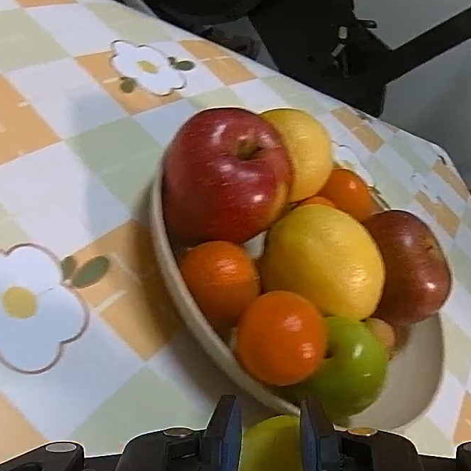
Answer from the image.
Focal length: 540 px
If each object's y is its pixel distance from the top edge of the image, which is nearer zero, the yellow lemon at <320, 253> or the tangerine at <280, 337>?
the yellow lemon

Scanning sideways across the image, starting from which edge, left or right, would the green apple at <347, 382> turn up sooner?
right

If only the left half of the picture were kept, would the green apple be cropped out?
yes

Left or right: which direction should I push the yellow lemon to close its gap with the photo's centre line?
left

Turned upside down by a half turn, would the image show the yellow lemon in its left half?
yes

